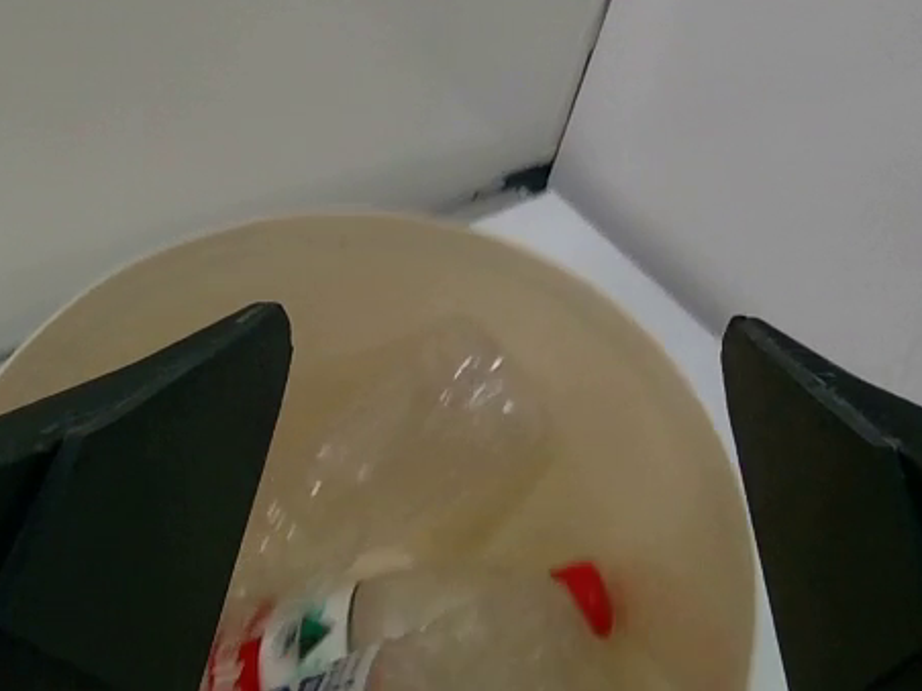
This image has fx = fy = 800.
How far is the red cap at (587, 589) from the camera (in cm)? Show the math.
Physical size ~ 2.9 cm
Endpoints: (568, 563), (613, 625)
Apparent size = sqrt((613 - 568)**2 + (625 - 563)**2) = 77 px
Distance = focal length * physical size / apparent size = 800 * 2.9 / 77 = 30.1 cm
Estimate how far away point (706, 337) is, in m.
0.662
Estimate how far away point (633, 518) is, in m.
0.295
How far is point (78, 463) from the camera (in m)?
0.082
